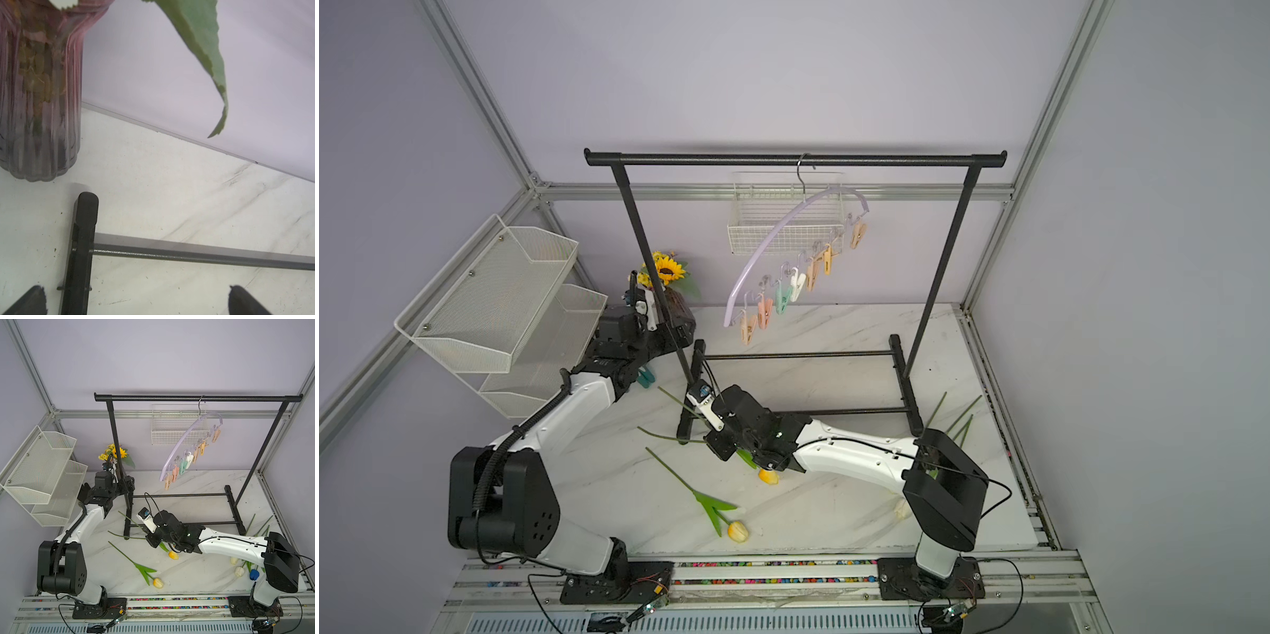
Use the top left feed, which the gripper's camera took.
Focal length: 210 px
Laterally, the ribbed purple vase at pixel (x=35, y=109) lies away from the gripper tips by 9.1 centimeters left.
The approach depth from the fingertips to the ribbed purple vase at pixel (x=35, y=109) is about 12.7 centimeters.
